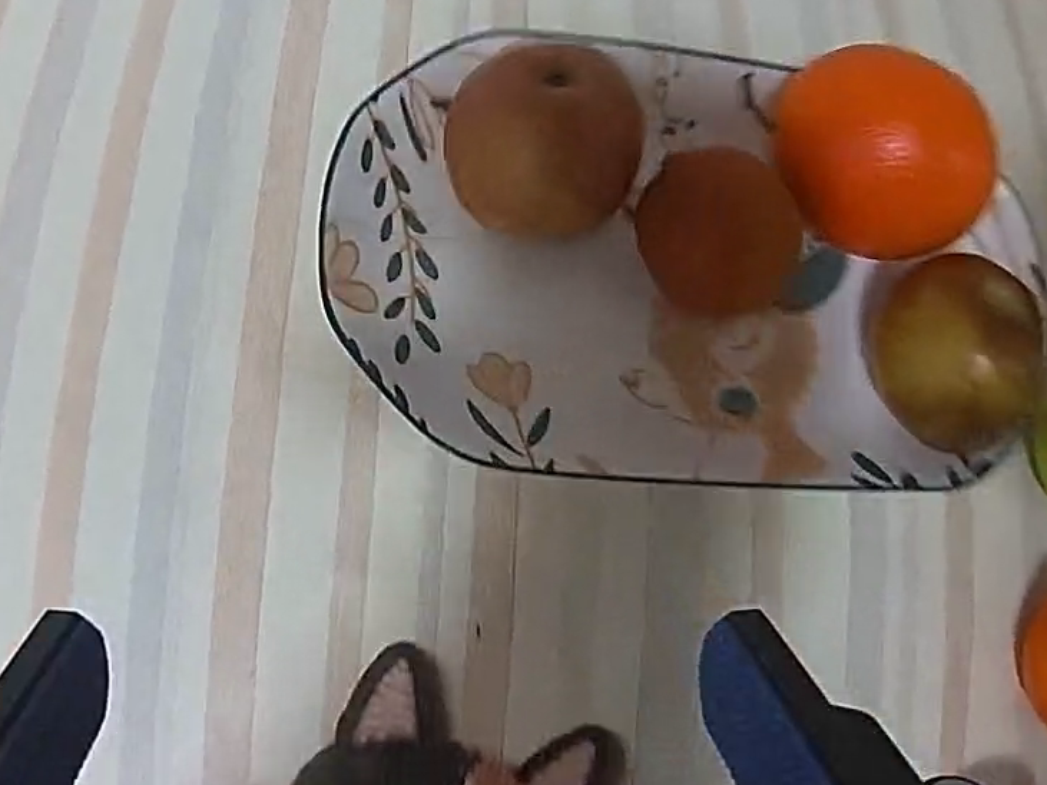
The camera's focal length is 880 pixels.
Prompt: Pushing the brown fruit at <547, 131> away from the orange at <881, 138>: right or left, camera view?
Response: Left.

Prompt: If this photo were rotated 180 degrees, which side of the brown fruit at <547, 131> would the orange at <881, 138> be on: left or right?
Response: Left.

